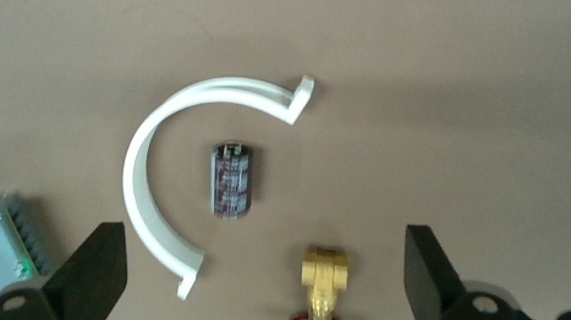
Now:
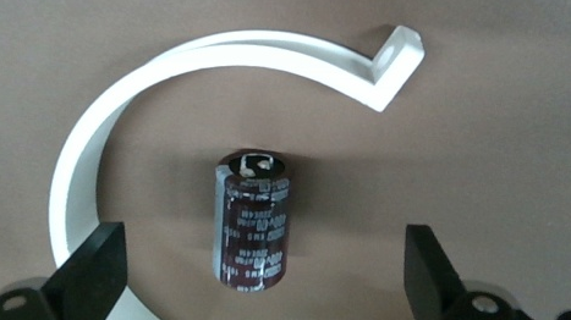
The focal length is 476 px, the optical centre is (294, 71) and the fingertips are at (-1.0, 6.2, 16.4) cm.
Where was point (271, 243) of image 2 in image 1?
[240, 193]
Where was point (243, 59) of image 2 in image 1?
[221, 97]
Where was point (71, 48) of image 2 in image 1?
[131, 91]
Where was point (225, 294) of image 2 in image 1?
[219, 225]
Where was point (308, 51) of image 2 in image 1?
[257, 91]
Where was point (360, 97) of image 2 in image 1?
[281, 116]
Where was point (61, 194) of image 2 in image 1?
[129, 171]
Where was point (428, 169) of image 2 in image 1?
[327, 153]
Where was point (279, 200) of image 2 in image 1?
[243, 170]
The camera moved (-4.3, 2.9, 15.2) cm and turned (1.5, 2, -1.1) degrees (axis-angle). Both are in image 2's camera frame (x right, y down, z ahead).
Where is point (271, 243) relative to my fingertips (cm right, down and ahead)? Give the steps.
Match in image 1: (240, 193)
Lens distortion: small
With the camera's turn undone = (240, 193) rotated by (-1.5, -2, 1.1) degrees = (220, 206)
Parallax in x = 220 - 271 = -51 px
Pixels from centre = 220 - 294 = -74 px
Depth = (focal length * move right - pixels from centre * move ahead) / parallax = (476 * (-4.3) - (-74) * 15.2) / (-51) = (-2046.8 - (-1124.8)) / (-51) = -922 / (-51) = 18.1 cm
Right of the camera = (x - centre x) * depth / focal length = (271 - 294) * 18.1 / 476 = -0.9 cm
Down from the camera = (y - centre y) * depth / focal length = (243 - 71) * 18.1 / 476 = 6.5 cm
From the fingertips = (right, down, depth) - fingertips = (-0.9, 6.5, 18.1) - (-1.0, 6.2, 16.4) = (0.1, 0.3, 1.7) cm
Between the fingers? no
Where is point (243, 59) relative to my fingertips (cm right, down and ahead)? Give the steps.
Match in image 1: (221, 97)
Lens distortion: small
With the camera's turn undone = (221, 97) rotated by (-1.5, -2, 1.1) degrees = (203, 108)
Parallax in y = 108 - 59 = 49 px
Pixels from centre = 108 - 71 = 37 px
Depth = (focal length * move down - pixels from centre * move ahead) / parallax = (476 * 2.9 - 37 * 15.2) / 49 = (1380.4 - 562.4) / 49 = 818 / 49 = 16.7 cm
Right of the camera = (x - centre x) * depth / focal length = (243 - 294) * 16.7 / 476 = -1.8 cm
Down from the camera = (y - centre y) * depth / focal length = (59 - 71) * 16.7 / 476 = -0.4 cm
From the fingertips = (right, down, depth) - fingertips = (-1.8, -0.4, 16.7) - (-1.0, 6.2, 16.4) = (-0.8, -6.6, 0.3) cm
Between the fingers? no
